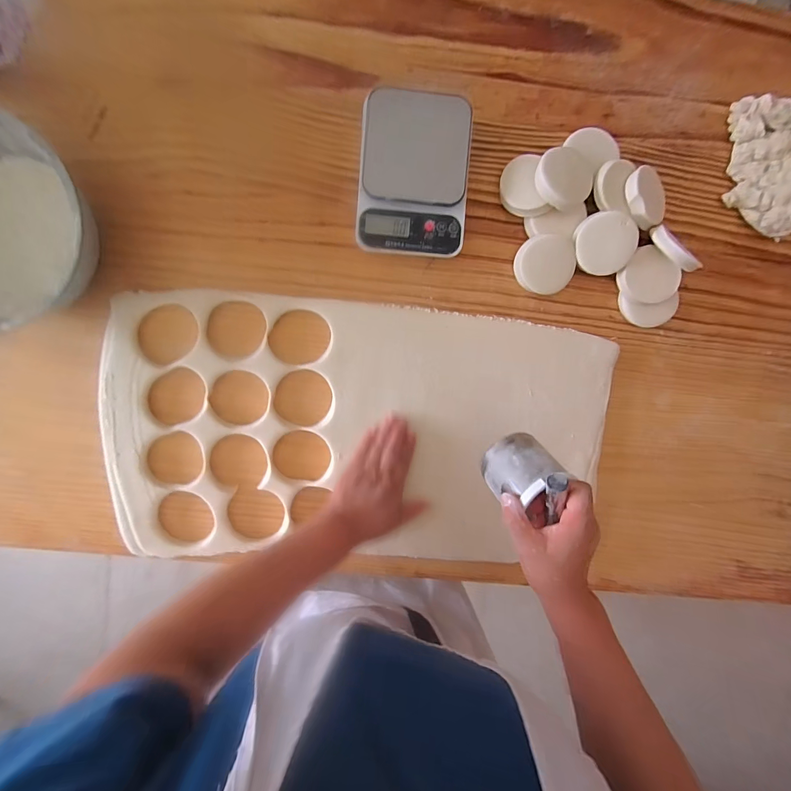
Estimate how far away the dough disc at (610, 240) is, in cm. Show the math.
Edge pixels: (574, 242), (638, 242)
True size ≈ 8.2 cm
Apparent size = 638 - 574 = 64 px
Focal length ≈ 380 px
Distance = focal length × true size / apparent size = 380 × 8.2 / 64 = 48.7 cm
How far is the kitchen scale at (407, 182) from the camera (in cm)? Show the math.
Edge pixels: (420, 90), (407, 254)
True size ≈ 20.3 cm
Apparent size = √((420 - 407)² + (254 - 90)²) = 165 px
Distance = focal length × true size / apparent size = 380 × 20.3 / 165 = 46.8 cm
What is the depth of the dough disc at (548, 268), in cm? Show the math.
Edge pixels: (513, 264), (576, 264)
True size ≈ 8.4 cm
Apparent size = 576 - 513 = 63 px
Distance = focal length × true size / apparent size = 380 × 8.4 / 63 = 50.7 cm
